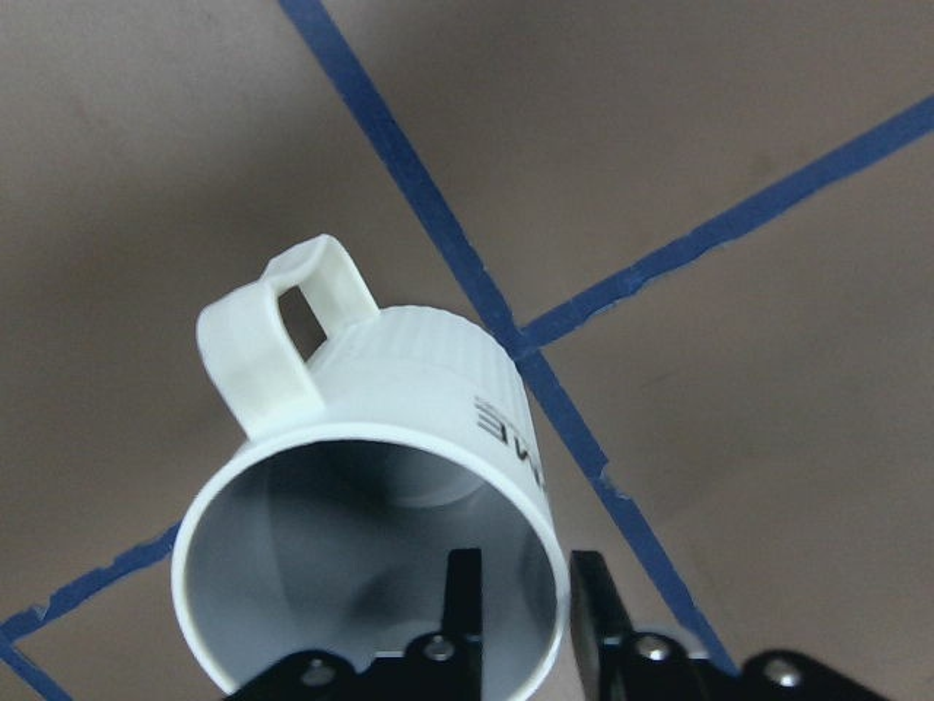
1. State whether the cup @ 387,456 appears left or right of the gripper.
Left
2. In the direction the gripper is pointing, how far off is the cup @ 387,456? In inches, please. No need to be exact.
3 inches
